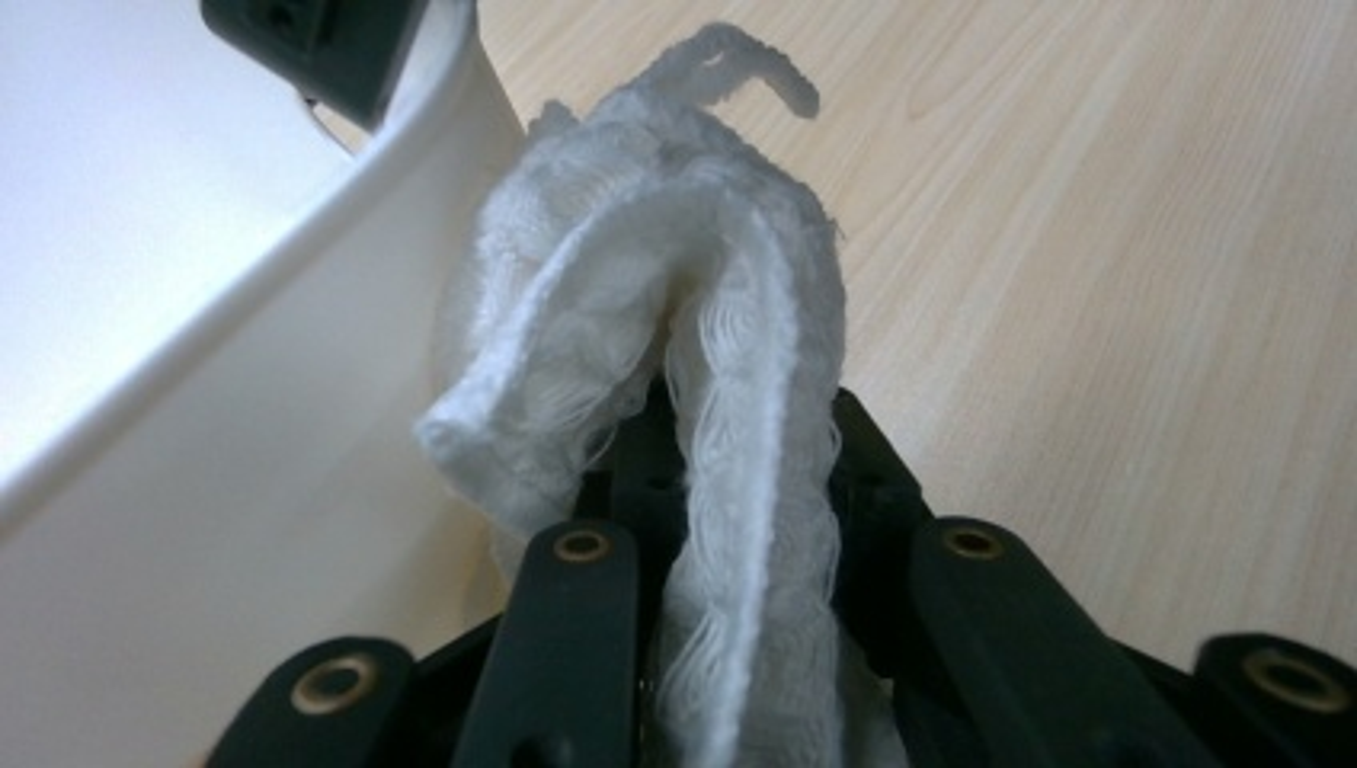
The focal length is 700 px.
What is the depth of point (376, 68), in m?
0.090
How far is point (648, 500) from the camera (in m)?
0.079
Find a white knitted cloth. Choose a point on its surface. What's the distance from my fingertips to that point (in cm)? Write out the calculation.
Where the fingertips would meet: pixel (737, 430), depth ≈ 11.4 cm
White knitted cloth: pixel (673, 321), depth ≈ 8.6 cm
Forward = object depth − fingertip depth = 8.6 − 11.4 = -2.8 cm
Right of the fingertips ≈ -1.0 cm
Down from the fingertips ≈ -1.5 cm
Distance = √(forward² + right² + down²) = √((-2.8)² + (-1.0)² + (-1.5)²) = 3.3 cm
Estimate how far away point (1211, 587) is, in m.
0.158
